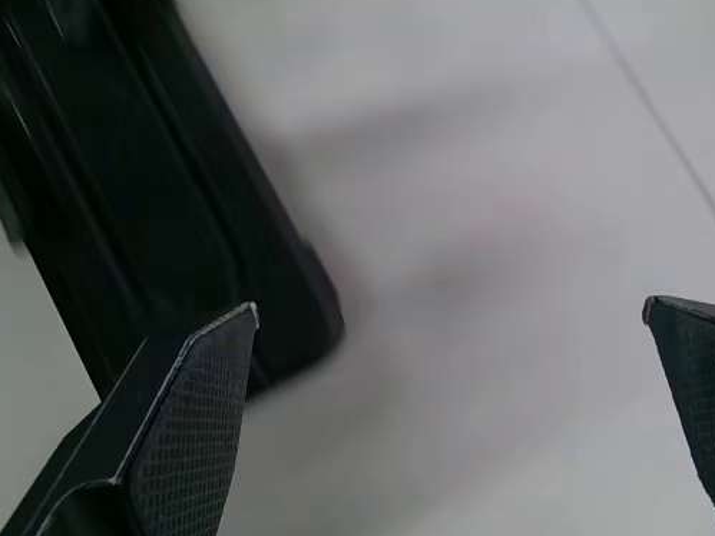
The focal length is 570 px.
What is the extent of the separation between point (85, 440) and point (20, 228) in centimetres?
17.5

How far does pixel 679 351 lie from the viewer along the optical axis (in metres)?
0.090

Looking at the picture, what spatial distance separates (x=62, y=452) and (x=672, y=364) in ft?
0.298

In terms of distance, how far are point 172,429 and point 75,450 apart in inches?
0.41

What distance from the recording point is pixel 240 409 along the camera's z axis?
93mm

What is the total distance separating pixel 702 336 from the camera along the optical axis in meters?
0.083

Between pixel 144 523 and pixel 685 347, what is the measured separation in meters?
0.082

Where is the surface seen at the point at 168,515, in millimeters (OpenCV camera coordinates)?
(-22, 28, 64)

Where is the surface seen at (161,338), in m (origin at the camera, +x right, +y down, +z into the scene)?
(-0.027, 0.010, 0.078)

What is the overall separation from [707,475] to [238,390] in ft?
0.242

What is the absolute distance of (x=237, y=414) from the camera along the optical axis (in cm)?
9.1

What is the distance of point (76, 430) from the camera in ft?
0.208

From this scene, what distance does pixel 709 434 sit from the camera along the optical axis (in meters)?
0.081

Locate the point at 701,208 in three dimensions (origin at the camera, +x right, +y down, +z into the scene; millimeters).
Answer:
(195, -34, 315)

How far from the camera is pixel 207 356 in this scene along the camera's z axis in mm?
80

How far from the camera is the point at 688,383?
0.288 ft

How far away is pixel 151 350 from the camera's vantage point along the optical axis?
7.5cm
